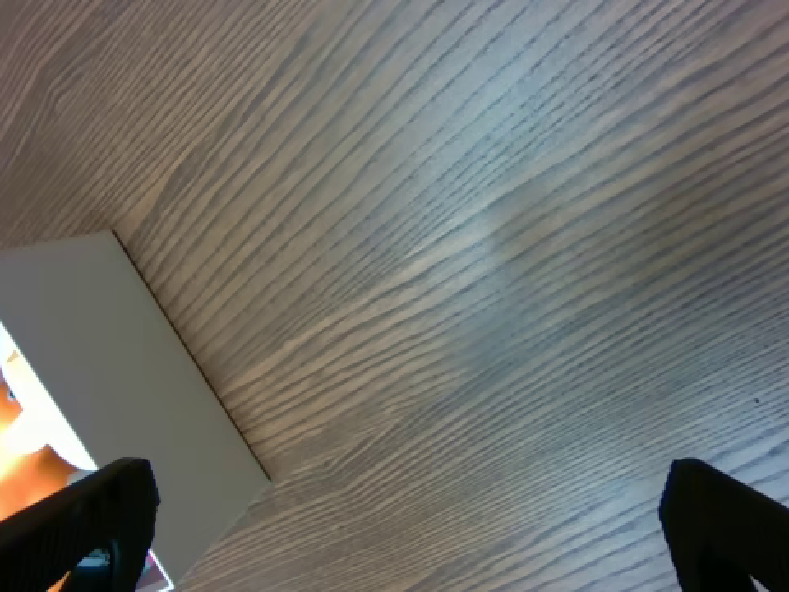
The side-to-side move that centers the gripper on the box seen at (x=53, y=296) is 18 centimetres left.
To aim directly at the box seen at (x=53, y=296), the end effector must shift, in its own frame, down.
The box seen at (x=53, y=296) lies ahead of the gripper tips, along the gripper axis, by 18 centimetres.
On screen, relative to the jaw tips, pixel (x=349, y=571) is lower.
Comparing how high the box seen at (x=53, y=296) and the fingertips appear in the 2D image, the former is higher.
